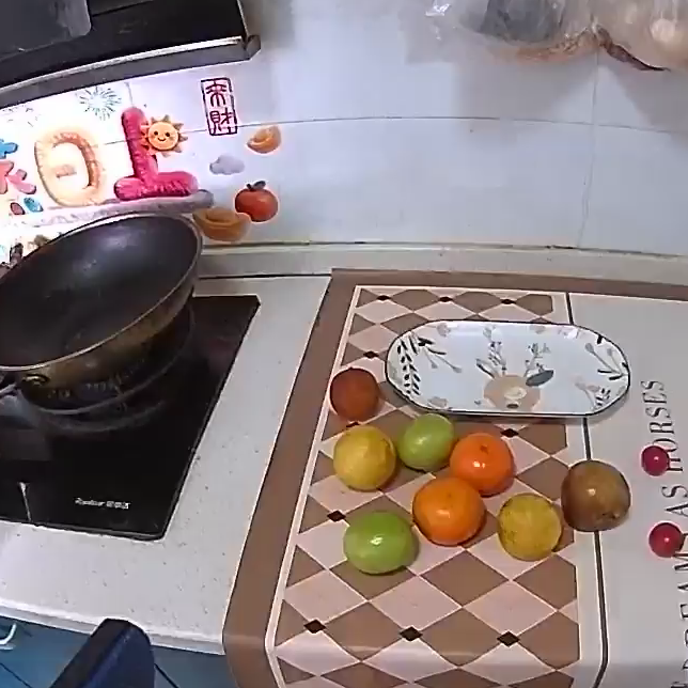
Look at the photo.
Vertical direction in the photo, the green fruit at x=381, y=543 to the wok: up.
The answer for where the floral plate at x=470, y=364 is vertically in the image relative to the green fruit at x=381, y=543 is up.
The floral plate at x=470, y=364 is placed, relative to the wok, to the right in this shot.
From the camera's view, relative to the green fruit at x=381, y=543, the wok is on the left.
